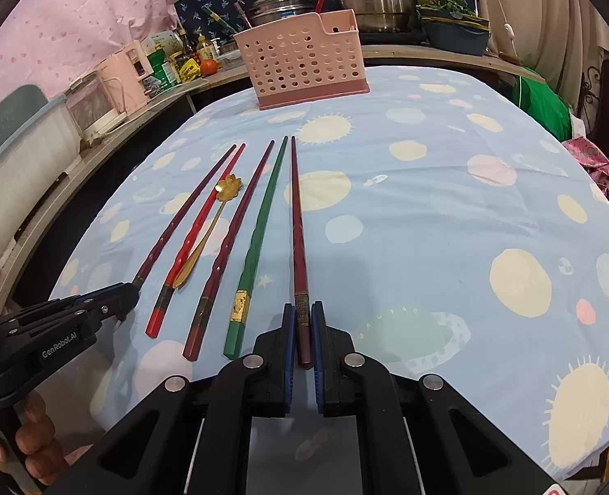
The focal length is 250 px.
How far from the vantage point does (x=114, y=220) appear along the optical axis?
26.9cm

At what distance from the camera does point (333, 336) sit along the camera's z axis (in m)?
0.091

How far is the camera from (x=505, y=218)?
5.24 inches

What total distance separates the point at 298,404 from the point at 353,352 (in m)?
0.044

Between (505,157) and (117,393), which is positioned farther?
(505,157)

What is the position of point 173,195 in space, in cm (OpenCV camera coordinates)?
(-14.8, -5.9, 25.6)

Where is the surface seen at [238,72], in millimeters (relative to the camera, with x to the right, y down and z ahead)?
(-202, -534, 620)

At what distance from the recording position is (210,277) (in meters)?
0.157

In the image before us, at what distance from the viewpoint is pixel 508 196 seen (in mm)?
143

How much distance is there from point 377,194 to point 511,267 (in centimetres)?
10.7

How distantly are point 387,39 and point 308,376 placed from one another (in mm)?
920

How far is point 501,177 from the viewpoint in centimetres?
15.6

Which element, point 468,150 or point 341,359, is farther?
point 468,150

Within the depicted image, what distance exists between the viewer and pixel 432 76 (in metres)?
0.371

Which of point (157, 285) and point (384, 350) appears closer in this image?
point (384, 350)

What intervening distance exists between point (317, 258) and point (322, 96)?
1.021ft

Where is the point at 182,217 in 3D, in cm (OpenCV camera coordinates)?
(-11.6, -2.9, 21.9)

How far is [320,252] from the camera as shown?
0.155m

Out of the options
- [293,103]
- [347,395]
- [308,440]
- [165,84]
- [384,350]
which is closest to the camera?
[347,395]

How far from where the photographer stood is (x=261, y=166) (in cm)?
23.8

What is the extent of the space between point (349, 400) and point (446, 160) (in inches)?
7.95

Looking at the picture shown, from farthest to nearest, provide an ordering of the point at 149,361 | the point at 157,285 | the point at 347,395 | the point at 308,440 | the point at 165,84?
the point at 165,84
the point at 157,285
the point at 149,361
the point at 308,440
the point at 347,395

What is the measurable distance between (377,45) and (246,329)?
86.3 cm
